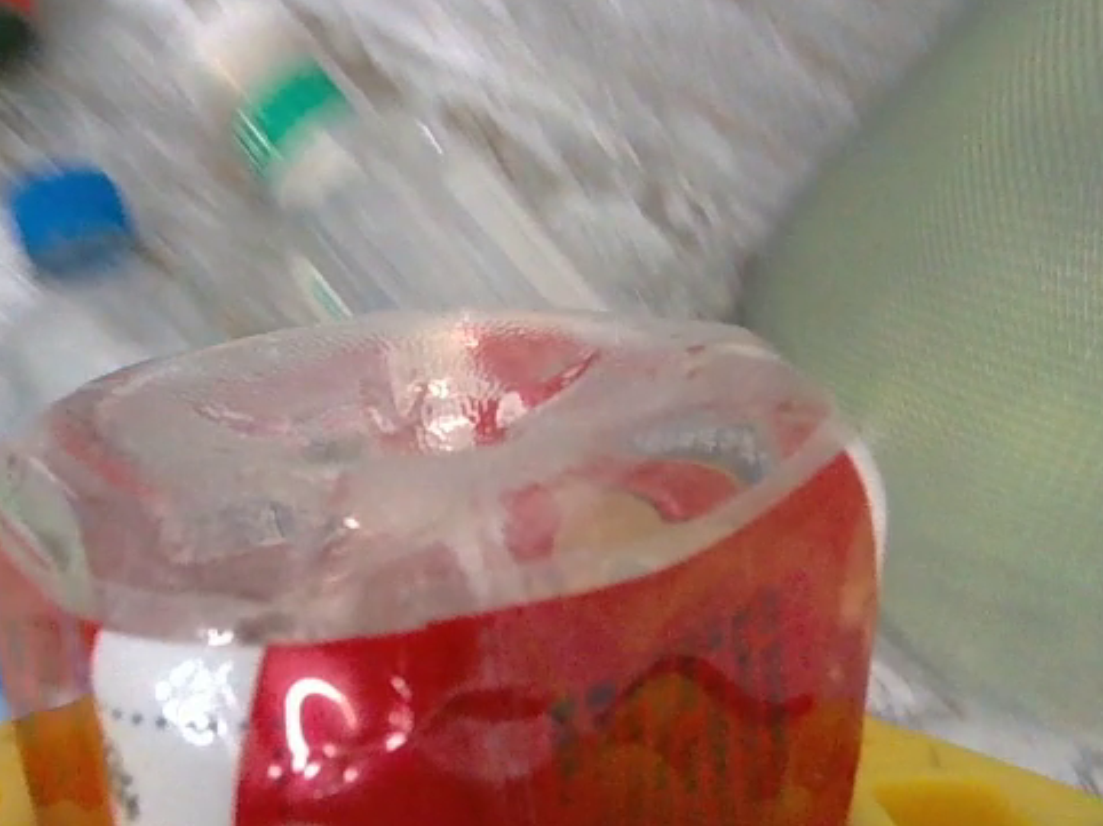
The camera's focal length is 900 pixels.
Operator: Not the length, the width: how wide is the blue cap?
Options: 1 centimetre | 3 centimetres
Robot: 3 centimetres
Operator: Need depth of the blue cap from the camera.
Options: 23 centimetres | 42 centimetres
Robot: 23 centimetres
